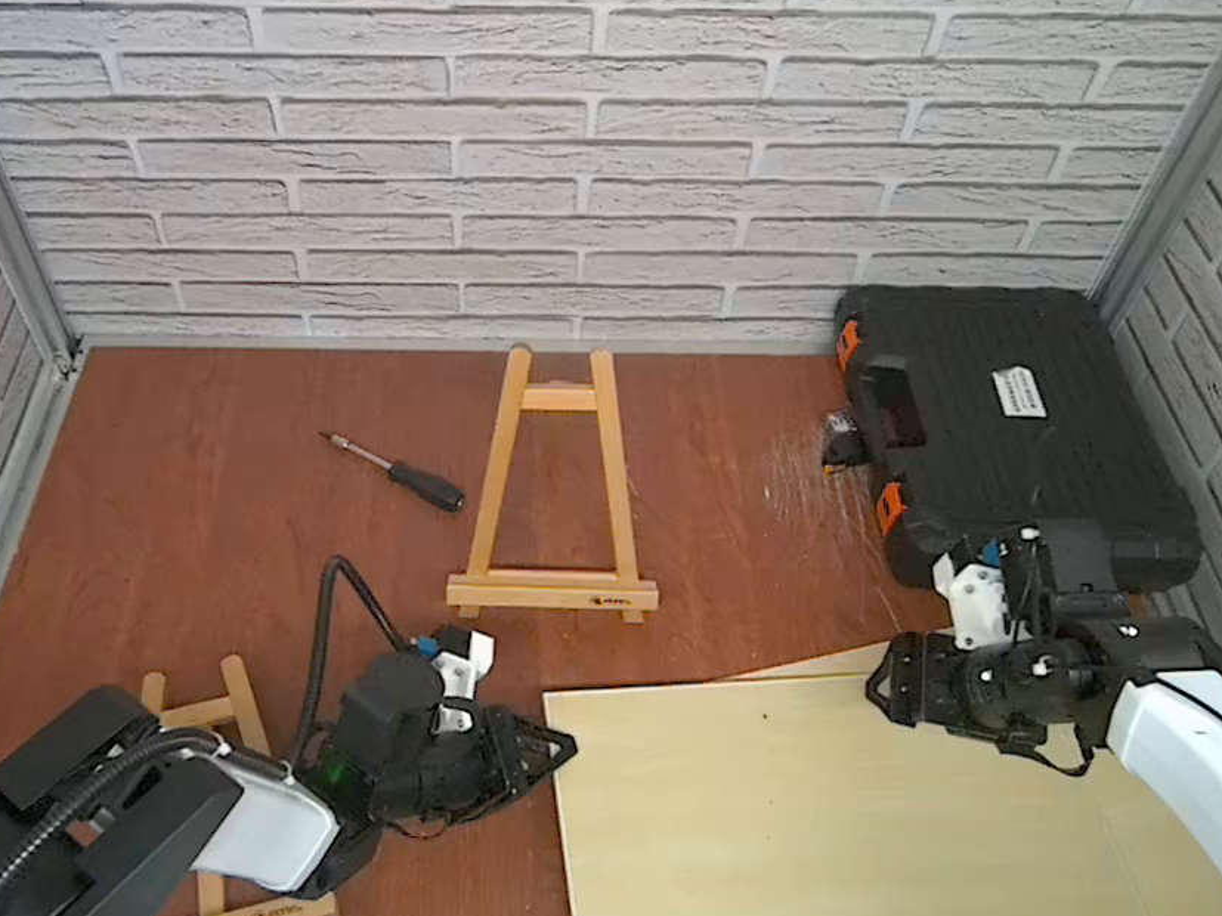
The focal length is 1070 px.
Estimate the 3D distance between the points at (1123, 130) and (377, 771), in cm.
93.7
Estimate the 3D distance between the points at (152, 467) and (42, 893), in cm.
71.1
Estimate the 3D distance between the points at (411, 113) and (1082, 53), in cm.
63.4
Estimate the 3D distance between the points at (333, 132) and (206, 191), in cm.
16.3
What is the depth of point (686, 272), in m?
1.202
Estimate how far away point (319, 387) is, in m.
1.195
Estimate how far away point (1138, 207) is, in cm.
112.2
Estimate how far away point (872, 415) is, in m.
1.122
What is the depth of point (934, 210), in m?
1.126
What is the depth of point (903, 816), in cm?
86.3
